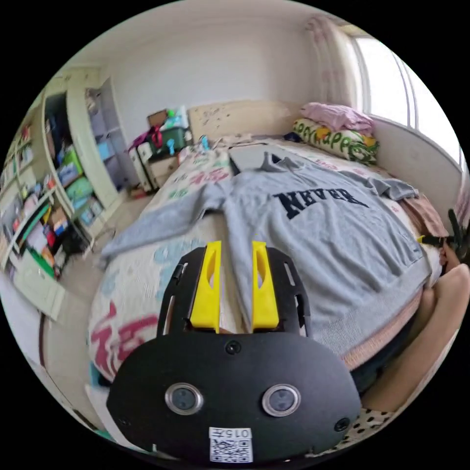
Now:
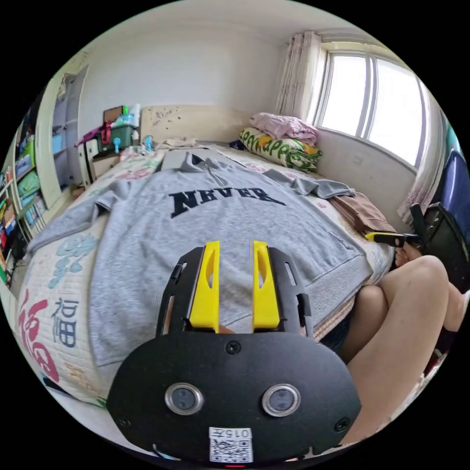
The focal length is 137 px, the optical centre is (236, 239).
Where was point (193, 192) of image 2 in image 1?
[293, 193]
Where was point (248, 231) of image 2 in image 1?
[352, 233]
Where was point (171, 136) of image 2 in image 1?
[225, 133]
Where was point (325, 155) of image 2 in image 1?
[382, 146]
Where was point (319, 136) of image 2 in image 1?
[374, 126]
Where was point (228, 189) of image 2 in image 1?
[321, 190]
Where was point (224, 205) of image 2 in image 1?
[326, 207]
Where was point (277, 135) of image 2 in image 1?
[335, 127]
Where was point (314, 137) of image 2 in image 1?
[370, 128]
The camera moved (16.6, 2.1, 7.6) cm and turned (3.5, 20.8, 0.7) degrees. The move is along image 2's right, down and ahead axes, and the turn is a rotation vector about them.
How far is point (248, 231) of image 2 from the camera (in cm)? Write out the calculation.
Match in image 1: (352, 233)
Lens distortion: too large to triangulate
Depth ~ 31.7 cm
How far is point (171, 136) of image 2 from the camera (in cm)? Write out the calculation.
Match in image 1: (225, 133)
Lens distortion: too large to triangulate
Depth ~ 159.8 cm
